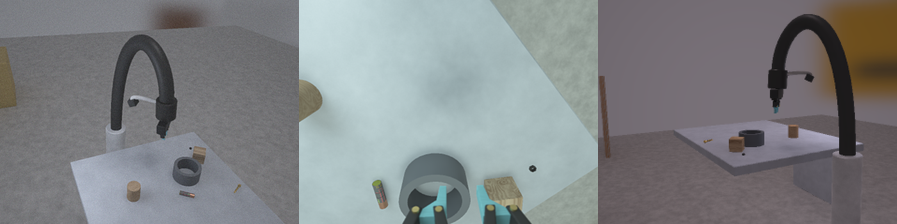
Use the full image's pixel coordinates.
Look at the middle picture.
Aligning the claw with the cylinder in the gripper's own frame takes 168 mm left and 49 mm up.
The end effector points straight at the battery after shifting 115 mm left and 111 mm down.
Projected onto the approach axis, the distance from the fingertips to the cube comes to 106 mm.
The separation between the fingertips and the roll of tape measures 102 mm.
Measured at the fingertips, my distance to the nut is 205 mm.
